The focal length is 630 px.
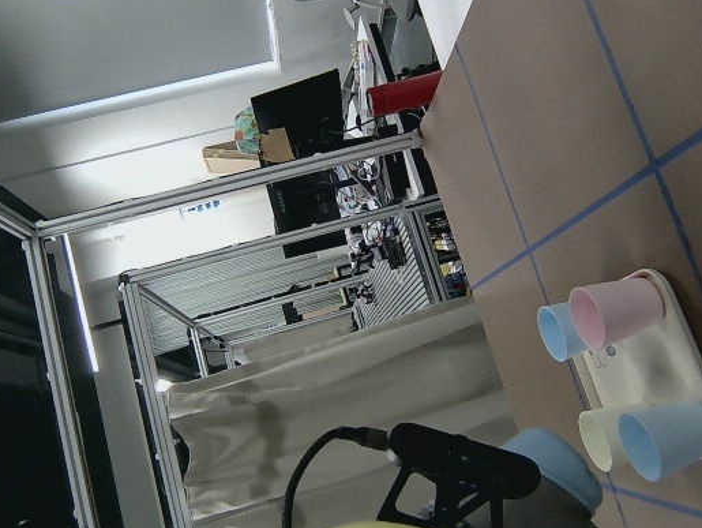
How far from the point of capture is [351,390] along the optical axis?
1.962 meters

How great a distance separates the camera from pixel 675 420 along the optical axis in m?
0.679

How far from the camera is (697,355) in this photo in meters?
0.676

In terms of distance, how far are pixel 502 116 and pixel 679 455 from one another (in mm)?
575

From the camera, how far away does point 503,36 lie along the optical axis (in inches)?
36.75

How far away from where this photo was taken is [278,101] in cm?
217.1

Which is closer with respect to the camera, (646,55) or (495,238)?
(646,55)

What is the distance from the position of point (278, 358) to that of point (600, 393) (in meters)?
1.231

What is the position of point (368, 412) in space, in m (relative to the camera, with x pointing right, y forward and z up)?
(0.055, 1.960, -0.461)

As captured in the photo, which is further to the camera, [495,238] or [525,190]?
[495,238]

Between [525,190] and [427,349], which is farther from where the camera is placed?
[427,349]

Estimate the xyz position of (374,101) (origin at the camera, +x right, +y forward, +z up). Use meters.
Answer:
(0.051, 1.370, 0.354)

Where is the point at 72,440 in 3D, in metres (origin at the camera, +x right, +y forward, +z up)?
(-0.580, 1.329, -0.367)

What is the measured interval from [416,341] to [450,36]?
36.64 inches

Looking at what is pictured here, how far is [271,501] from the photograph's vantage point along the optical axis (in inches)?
74.86

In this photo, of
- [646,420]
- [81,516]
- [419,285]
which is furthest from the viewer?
[419,285]

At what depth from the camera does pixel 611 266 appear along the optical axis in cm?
81.1

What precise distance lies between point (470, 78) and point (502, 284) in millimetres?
400

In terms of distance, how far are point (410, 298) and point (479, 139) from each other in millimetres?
1227

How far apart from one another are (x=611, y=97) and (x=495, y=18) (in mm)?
306

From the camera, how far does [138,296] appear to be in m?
2.024

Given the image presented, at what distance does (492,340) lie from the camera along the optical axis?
139.5 centimetres

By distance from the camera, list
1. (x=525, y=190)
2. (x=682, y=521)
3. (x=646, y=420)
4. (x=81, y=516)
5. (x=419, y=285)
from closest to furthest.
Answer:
(x=646, y=420) < (x=682, y=521) < (x=525, y=190) < (x=81, y=516) < (x=419, y=285)
